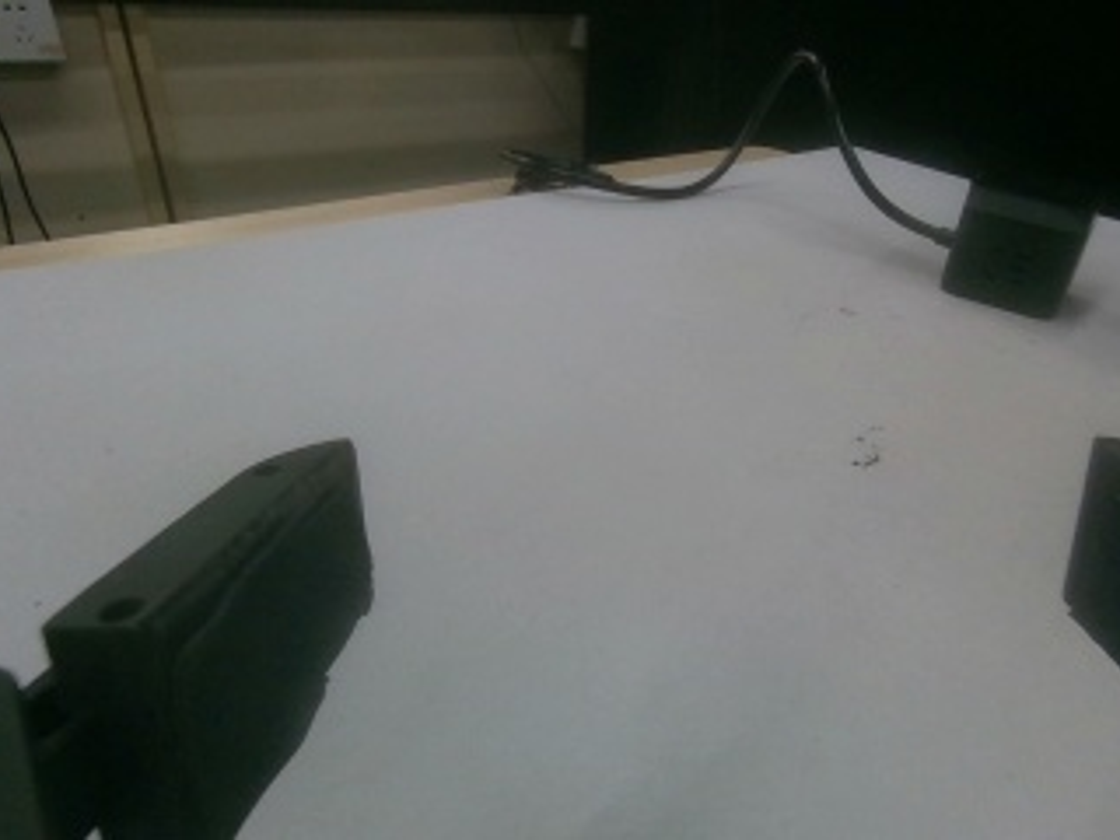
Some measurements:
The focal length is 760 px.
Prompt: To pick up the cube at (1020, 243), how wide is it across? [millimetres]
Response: 57

